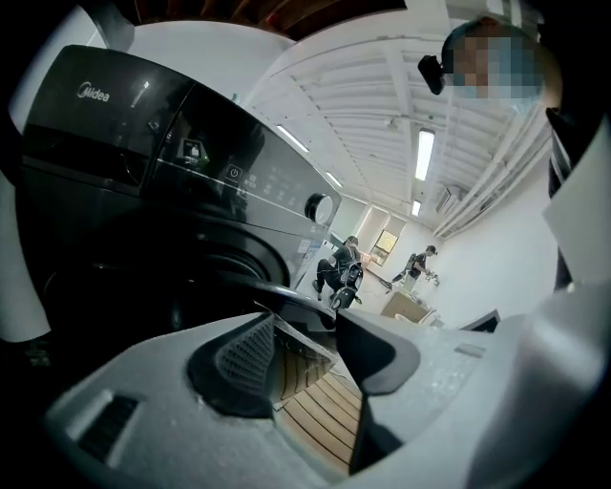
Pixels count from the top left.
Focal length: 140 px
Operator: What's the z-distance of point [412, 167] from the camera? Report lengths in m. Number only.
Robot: 2.161
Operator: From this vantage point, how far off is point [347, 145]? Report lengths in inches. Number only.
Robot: 118.7
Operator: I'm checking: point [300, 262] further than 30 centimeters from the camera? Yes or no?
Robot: Yes.
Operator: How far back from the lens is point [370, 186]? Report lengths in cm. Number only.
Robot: 468.0
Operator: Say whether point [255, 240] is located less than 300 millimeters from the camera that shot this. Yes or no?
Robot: Yes.
